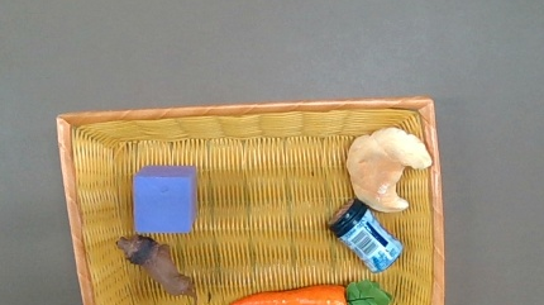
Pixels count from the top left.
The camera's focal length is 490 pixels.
1. Hmm, which would you say is smaller in real life, the basket at (267, 160) or the purple cube at (163, 187)?
A) the basket
B) the purple cube
B
2. Getting the purple cube at (163, 187) to the basket at (267, 160) means moving it which way on screen, right or left?
A) left
B) right
B
